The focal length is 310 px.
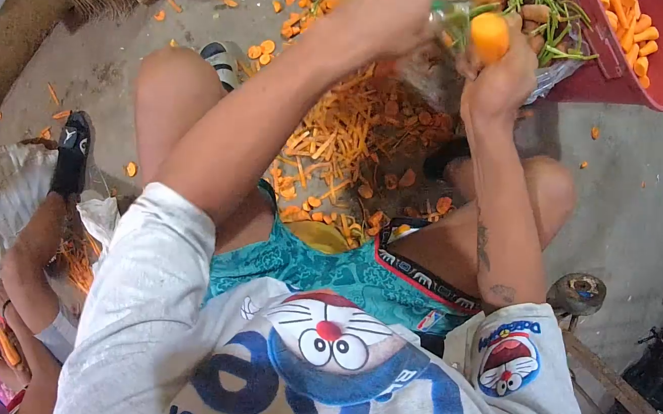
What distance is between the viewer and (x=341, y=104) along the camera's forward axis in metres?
0.766

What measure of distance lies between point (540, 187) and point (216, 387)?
15.48 inches

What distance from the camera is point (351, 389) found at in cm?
22.5

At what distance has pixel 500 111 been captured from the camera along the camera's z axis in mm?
239

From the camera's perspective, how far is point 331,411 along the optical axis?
0.668 feet

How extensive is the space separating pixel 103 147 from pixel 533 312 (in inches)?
43.00

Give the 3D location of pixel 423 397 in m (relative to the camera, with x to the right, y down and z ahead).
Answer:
(0.073, 0.157, 0.211)

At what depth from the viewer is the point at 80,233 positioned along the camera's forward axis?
0.823 meters

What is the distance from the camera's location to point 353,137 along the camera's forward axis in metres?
0.802

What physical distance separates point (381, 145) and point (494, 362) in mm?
652

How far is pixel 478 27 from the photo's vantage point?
0.212 meters

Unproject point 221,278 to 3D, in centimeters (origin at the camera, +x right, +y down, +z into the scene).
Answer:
(-14.1, 9.2, 37.5)

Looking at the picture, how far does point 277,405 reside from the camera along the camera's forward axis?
7.36 inches

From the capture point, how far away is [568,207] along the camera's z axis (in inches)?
12.91

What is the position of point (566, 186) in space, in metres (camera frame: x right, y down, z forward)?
(0.309, -0.023, 0.323)
